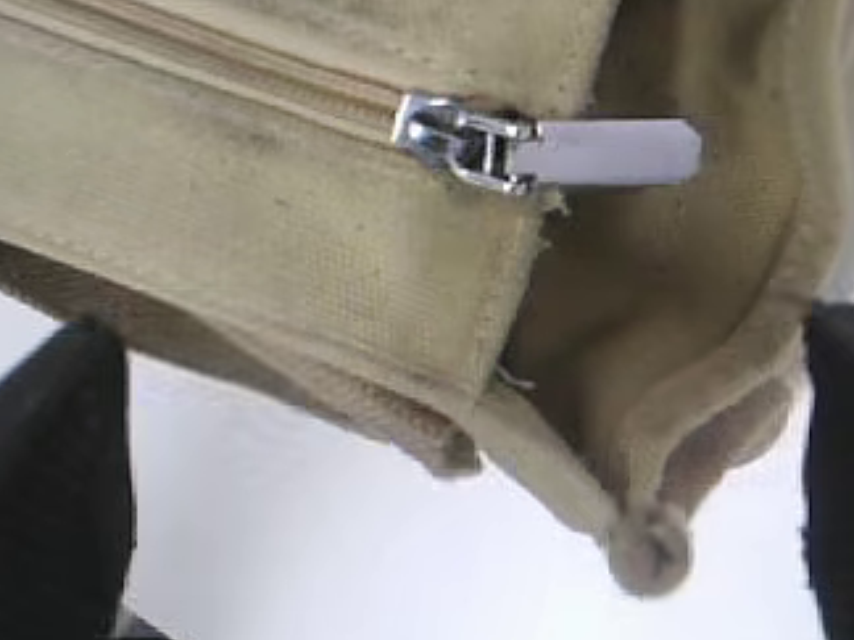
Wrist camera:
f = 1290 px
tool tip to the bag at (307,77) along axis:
8.1 centimeters
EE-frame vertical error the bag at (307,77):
up by 0.3 centimeters
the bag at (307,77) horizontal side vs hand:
left
